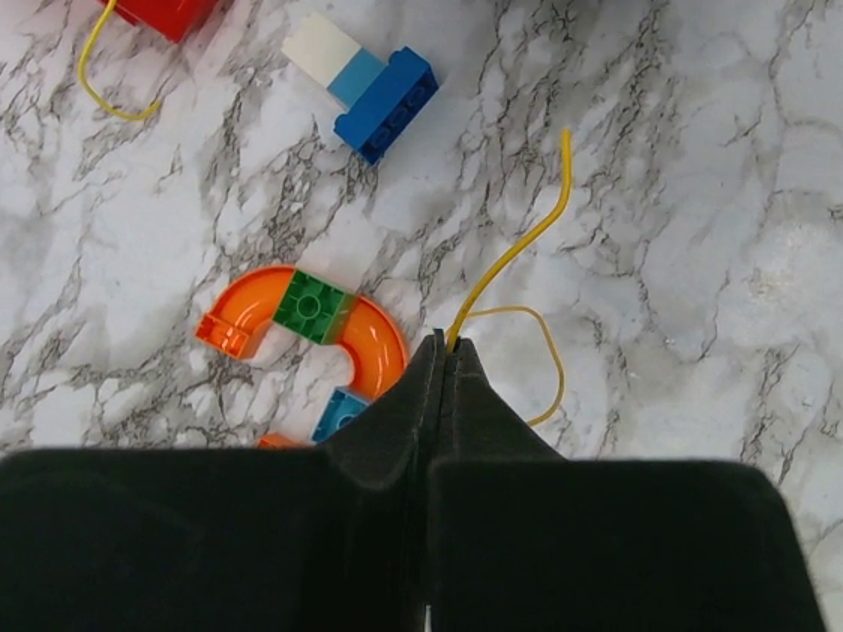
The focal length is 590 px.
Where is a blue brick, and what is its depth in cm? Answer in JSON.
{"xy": [405, 84], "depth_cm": 32.9}
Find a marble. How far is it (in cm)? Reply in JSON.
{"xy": [738, 282], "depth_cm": 33.2}
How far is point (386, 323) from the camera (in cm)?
33.9
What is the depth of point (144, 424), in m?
0.359
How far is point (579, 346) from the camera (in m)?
0.338
